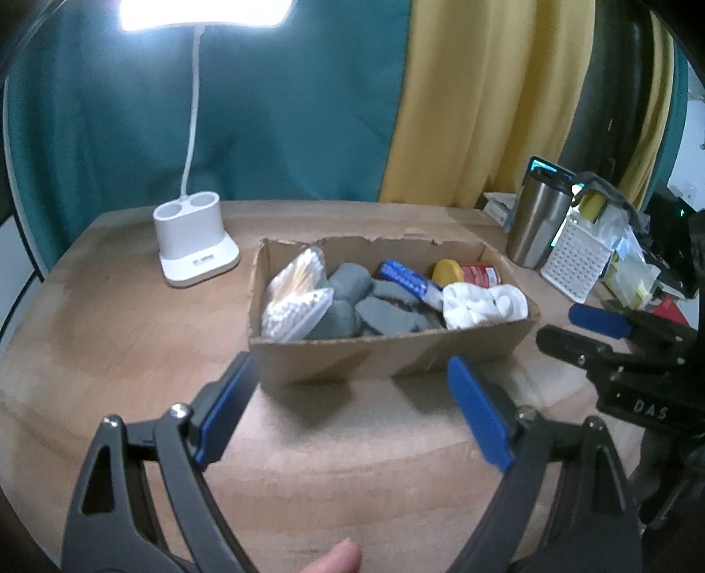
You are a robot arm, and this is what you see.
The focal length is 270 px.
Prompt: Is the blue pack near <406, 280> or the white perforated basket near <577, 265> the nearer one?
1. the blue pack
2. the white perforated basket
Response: 1. the blue pack

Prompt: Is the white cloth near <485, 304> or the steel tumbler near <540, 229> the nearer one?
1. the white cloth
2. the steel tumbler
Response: 1. the white cloth

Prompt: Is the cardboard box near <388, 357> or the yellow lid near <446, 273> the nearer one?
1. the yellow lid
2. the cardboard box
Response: 2. the cardboard box

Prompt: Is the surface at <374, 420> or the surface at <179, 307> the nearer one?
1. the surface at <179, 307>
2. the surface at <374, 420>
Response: 2. the surface at <374, 420>

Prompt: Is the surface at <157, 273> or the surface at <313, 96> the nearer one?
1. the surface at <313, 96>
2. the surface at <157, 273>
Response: 2. the surface at <157, 273>

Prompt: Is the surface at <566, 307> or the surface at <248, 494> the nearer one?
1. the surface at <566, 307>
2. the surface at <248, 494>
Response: 2. the surface at <248, 494>

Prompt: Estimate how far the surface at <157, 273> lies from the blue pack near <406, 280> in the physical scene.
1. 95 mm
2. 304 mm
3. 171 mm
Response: 2. 304 mm

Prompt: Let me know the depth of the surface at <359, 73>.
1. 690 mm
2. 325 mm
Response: 2. 325 mm

